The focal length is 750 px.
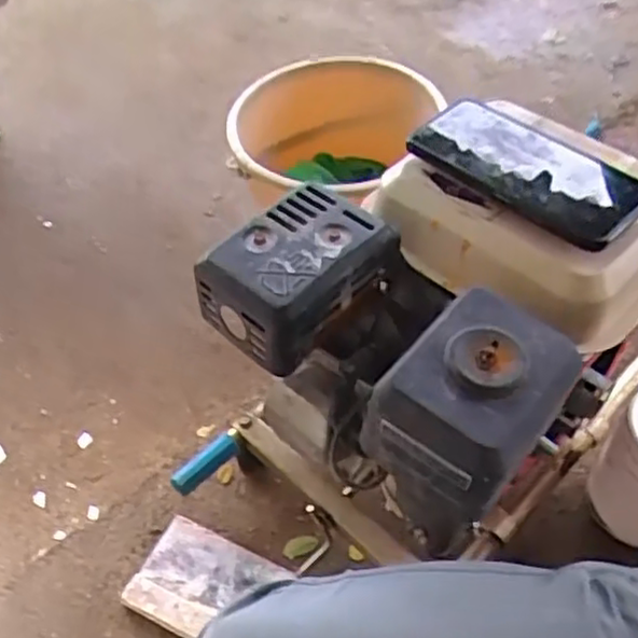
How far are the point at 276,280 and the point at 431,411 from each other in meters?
0.15

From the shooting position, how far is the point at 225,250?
0.55m

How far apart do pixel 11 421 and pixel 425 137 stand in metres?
0.79

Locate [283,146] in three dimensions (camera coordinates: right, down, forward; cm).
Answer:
(-6.1, -29.4, 128.8)

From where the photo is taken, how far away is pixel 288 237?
0.55 m

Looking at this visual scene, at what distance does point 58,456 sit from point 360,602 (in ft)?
2.43

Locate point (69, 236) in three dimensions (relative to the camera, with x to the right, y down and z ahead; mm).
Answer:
(-428, -141, 1255)

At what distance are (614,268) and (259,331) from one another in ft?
0.83

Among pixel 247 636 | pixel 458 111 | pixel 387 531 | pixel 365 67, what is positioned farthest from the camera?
pixel 365 67

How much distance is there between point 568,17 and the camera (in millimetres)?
1815

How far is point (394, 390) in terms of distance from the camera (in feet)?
1.55

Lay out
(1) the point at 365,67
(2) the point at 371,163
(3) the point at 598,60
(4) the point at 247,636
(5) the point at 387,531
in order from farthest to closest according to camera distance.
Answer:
1. (3) the point at 598,60
2. (2) the point at 371,163
3. (1) the point at 365,67
4. (5) the point at 387,531
5. (4) the point at 247,636

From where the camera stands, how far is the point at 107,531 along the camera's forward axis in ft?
2.63

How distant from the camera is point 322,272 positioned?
1.757 feet

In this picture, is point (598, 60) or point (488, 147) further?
point (598, 60)

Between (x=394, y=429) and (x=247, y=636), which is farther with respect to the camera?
(x=394, y=429)

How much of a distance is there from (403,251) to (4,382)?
781 mm

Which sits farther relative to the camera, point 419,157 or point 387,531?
point 387,531

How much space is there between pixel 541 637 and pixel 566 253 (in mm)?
258

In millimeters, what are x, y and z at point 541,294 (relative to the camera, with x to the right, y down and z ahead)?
(158, -17, 553)

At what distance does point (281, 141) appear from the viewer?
1.27 m

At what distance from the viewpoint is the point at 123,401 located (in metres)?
1.11

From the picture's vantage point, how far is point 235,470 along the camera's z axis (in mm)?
844
